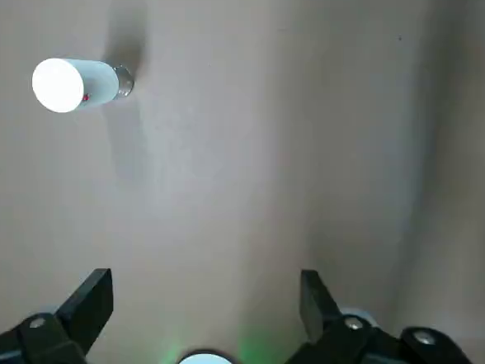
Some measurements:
Does the oil pot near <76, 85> appear on the right-hand side relative to the gripper? Reply YES or NO. -> NO
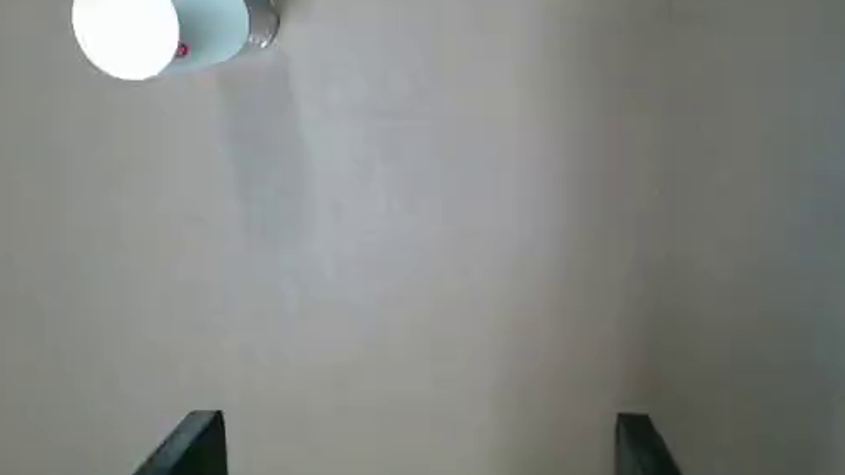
Does the oil pot near <168, 24> appear on the right-hand side relative to the gripper? Reply YES or NO. -> NO
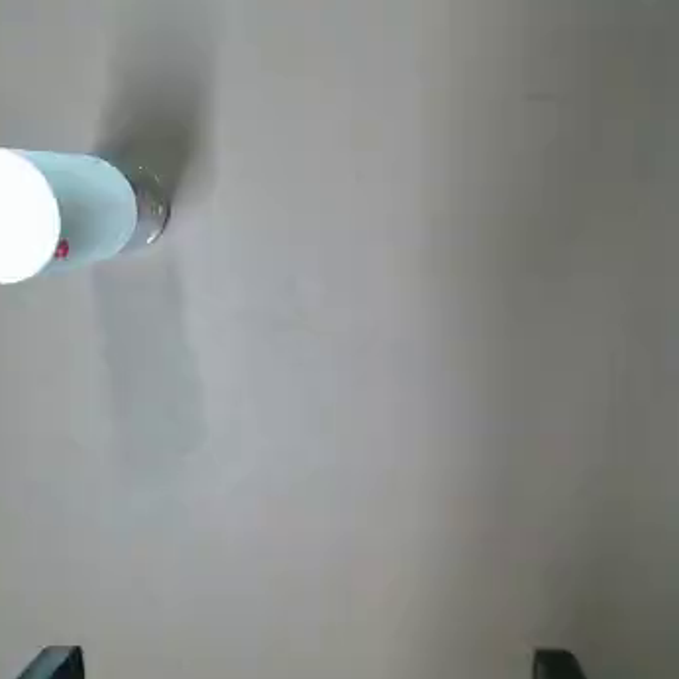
Does the bottle near <48, 210> appear on the right-hand side relative to the gripper? Reply YES or NO. -> NO
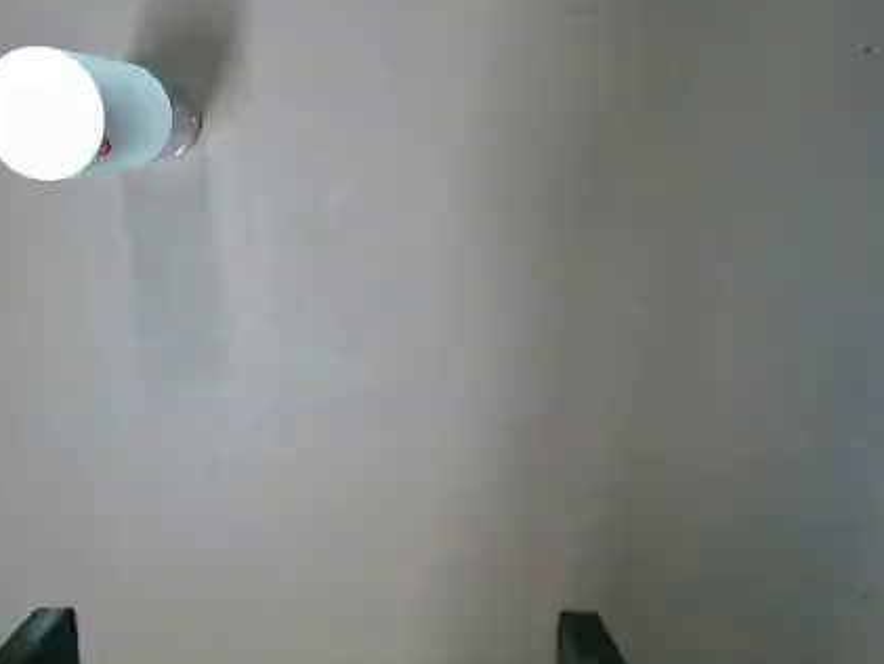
Does the oil pot near <74, 114> appear on the right-hand side relative to the gripper? Reply YES or NO. -> NO
